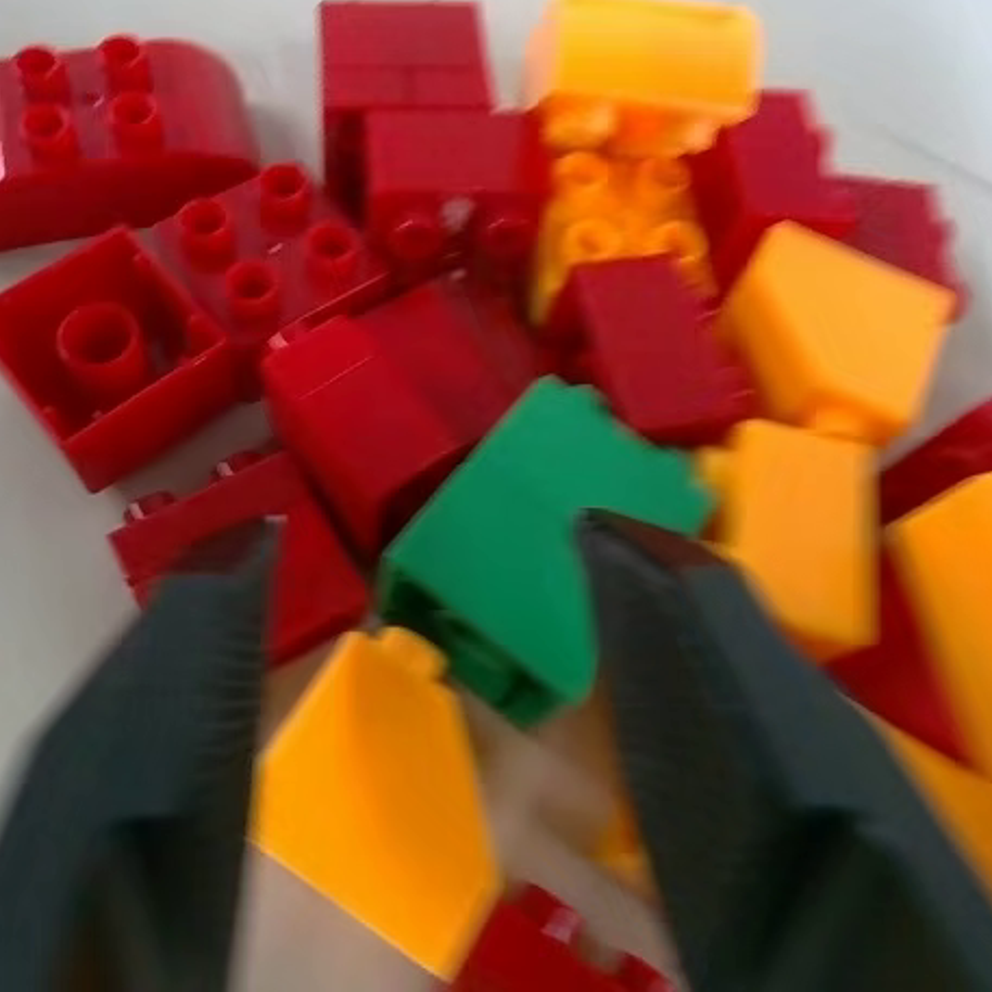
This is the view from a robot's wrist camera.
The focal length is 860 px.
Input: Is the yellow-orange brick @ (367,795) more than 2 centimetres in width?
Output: yes
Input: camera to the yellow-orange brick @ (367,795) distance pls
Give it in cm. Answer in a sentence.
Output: The z-distance from the camera to the yellow-orange brick @ (367,795) is 10.5 centimetres.
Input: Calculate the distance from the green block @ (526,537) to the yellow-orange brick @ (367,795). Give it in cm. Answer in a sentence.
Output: The distance from the green block @ (526,537) to the yellow-orange brick @ (367,795) is 3.9 centimetres.
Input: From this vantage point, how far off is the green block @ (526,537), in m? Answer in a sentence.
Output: The green block @ (526,537) lies at roughly 0.117 metres from the camera.
